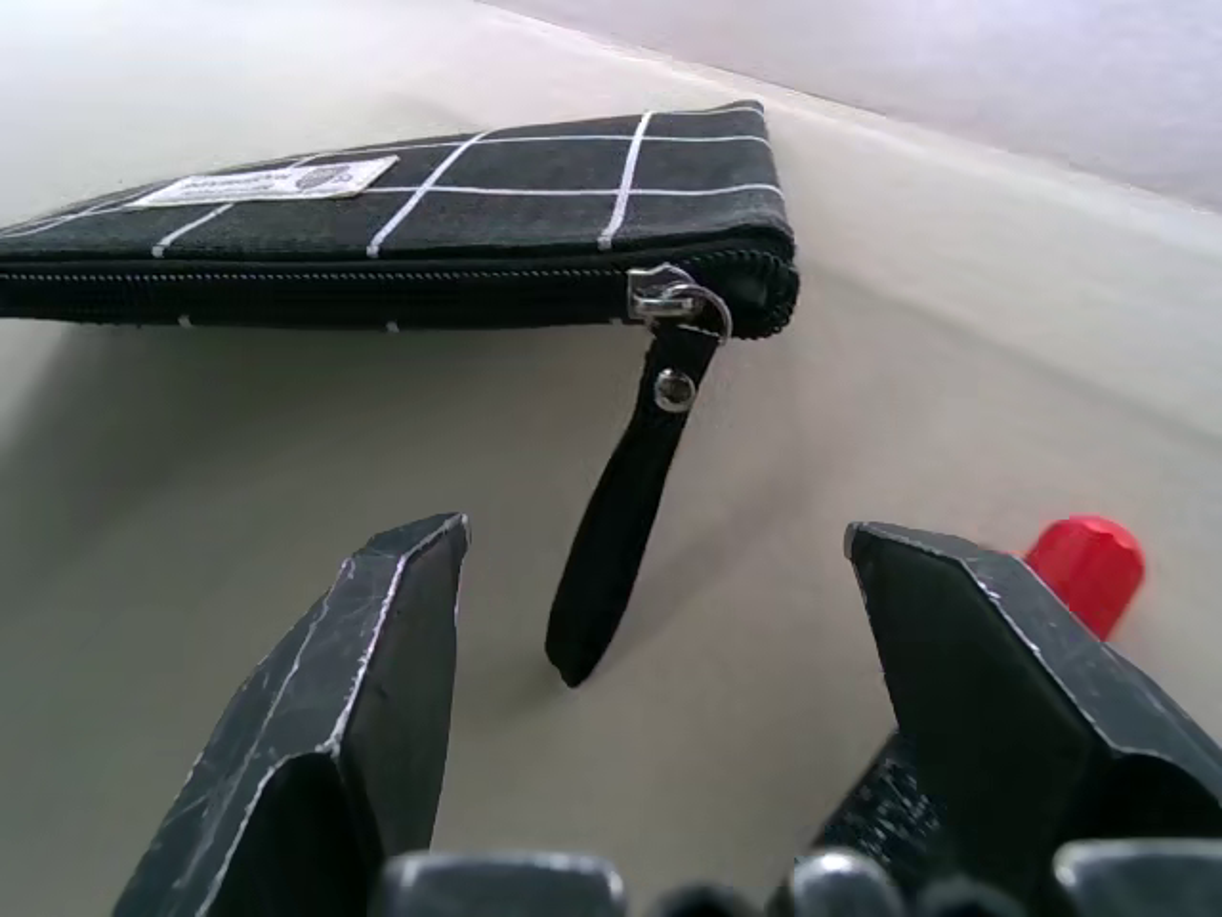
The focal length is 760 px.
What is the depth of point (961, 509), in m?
0.141
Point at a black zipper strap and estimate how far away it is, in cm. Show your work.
Location: (631, 516)
Endpoints: (563, 678), (685, 328)
Size in pixels = sqrt((685 - 563)**2 + (678 - 328)**2) = 371 px
True size ~ 6.4 cm
Depth = focal length * true size / size in pixels = 760 * 6.4 / 371 = 13.1 cm
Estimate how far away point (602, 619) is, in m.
0.129
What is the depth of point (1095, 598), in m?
0.121
